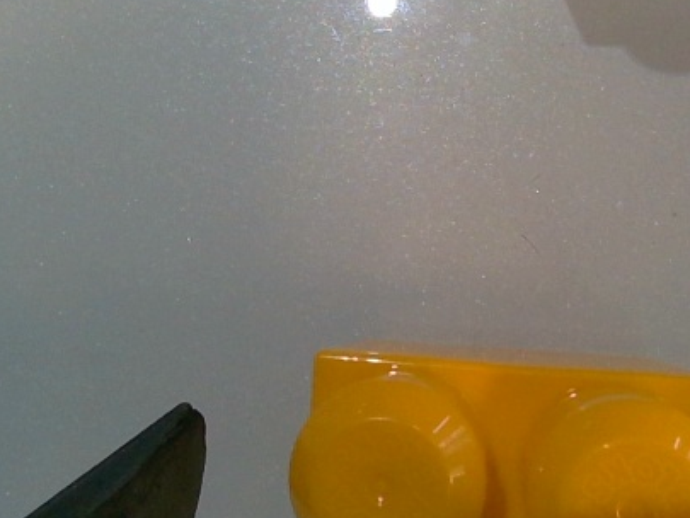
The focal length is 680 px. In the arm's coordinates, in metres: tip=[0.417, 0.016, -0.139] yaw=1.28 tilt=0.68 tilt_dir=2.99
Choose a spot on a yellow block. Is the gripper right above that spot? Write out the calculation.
Yellow block: pixel (511, 489)
Where the gripper would land: (477, 434)
Offset right in the picture ≈ 0.004 m
Offset up in the picture ≈ -0.008 m
Picture right, in the arm's axes = (cos(yaw), sin(yaw)) = (cos(1.28), sin(1.28)) = (0.287, 0.958)
Picture up, in the arm's axes = (-sin(yaw), cos(yaw)) = (-0.958, 0.287)
Move = offset right * picture right + offset up * picture up = 0.004 * (0.287, 0.958) + (-0.008) * (-0.958, 0.287) = (0.009, 0.002) m
Target = tip + move = (0.417, 0.016) + (0.009, 0.002) = (0.426, 0.018) m
Length of the move = sqrt(0.009^2 + 0.002^2) = 0.009 m
Lined up (within 0.02 m)? 0.009 < 0.02, so yes
